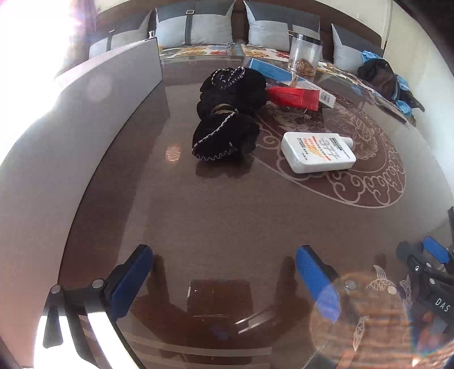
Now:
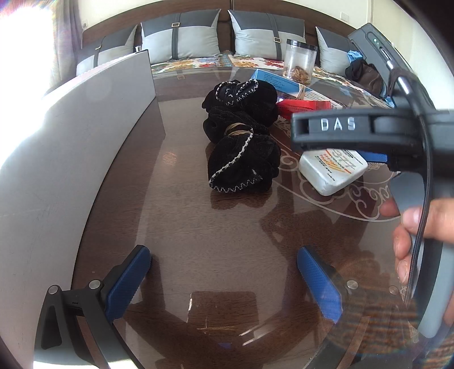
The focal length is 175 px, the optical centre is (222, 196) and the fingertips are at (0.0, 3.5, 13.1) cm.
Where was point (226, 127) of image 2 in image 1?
[213, 107]
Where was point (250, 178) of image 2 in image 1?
[227, 149]
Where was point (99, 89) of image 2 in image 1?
[104, 76]
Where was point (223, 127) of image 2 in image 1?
[211, 107]
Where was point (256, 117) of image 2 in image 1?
[245, 101]
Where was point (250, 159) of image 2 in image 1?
[228, 133]
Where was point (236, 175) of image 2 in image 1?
[215, 146]
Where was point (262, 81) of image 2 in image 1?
[249, 69]
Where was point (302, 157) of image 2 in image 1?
[283, 138]
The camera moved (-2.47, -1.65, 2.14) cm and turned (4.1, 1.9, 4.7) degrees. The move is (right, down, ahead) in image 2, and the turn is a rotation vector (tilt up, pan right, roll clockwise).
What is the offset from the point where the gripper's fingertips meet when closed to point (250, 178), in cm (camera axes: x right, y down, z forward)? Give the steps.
Same point in image 1: (227, 149)
Lens distortion: small
Corrected for the turn = (227, 149) rotated by (-4.1, -1.9, -4.7) degrees = (218, 162)
Disparity in x = 218 - 250 = -32 px
Pixels from centre = 218 - 222 = -4 px
Depth = (focal length · move right - pixels from centre · move ahead) / disparity = (175 · (-2.47) - (-4) · 2.14) / (-32) = (-432.25 - (-8.56)) / (-32) = -423.69 / (-32) = 13.2 cm
Right of the camera = (x - centre x) · depth / focal length = (250 - 222) · 13.2 / 175 = 2.1 cm
Down from the camera = (y - centre y) · depth / focal length = (178 - 196) · 13.2 / 175 = -1.4 cm
Offset = (right, down, depth) - fingertips = (2.1, -1.4, 13.2) - (0.0, 3.5, 13.1) = (2.1, -4.9, 0.1) cm
Is that point where the fingertips would close? no
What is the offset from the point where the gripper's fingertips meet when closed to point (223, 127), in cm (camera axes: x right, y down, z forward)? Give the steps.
Same point in image 1: (211, 107)
Lens distortion: too large to triangulate
Depth ≈ 14.5 cm
Right of the camera ≈ 0.1 cm
Down from the camera ≈ -6.0 cm
Offset = (right, down, depth) - fingertips = (0.1, -6.0, 14.5) - (0.0, 3.5, 13.1) = (0.1, -9.5, 1.4) cm
Is that point where the fingertips would close? no
